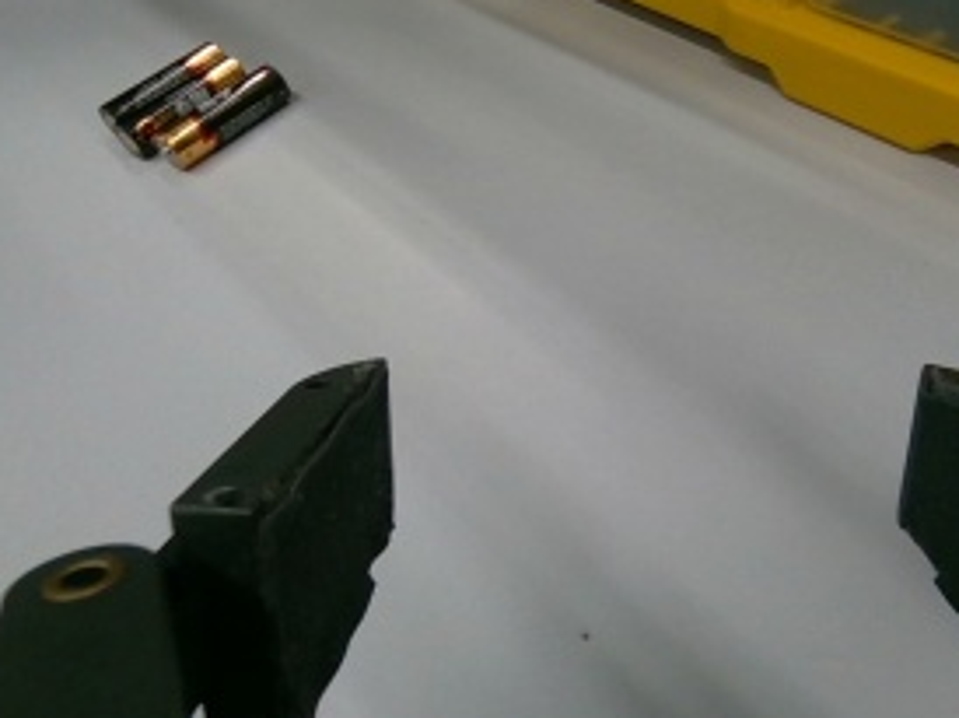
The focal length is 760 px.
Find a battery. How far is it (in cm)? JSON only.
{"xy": [211, 131], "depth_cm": 26.3}
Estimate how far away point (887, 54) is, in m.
0.23
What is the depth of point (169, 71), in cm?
27.9
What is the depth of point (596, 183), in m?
0.24
